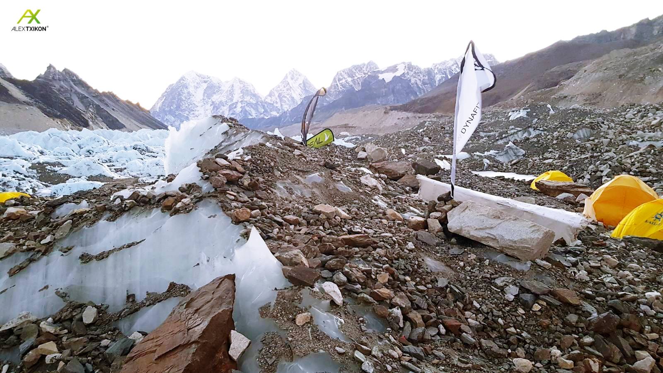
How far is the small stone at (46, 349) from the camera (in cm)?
181.3
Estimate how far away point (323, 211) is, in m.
3.33
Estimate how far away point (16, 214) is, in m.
3.18
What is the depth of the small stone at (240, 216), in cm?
272.5
